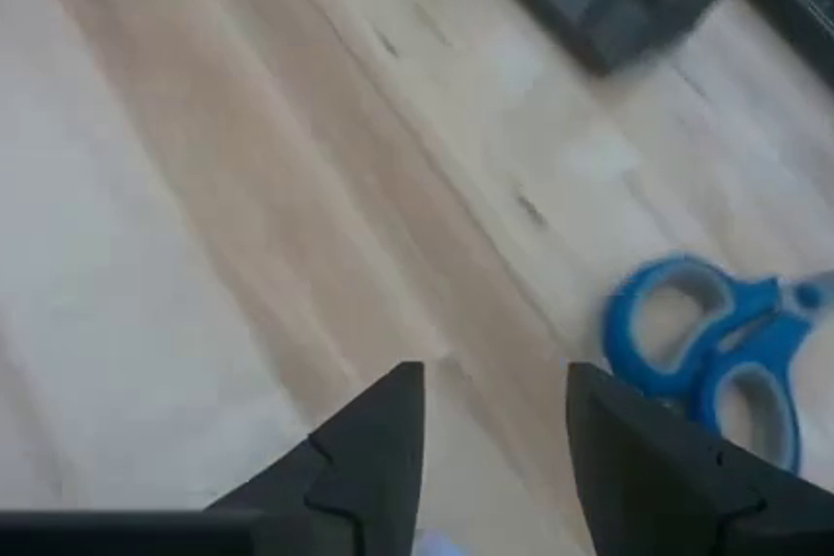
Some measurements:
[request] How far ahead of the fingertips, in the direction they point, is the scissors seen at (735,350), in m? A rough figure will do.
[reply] It's 0.08 m.
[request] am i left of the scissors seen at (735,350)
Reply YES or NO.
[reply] YES
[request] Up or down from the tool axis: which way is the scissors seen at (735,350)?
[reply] Move down.
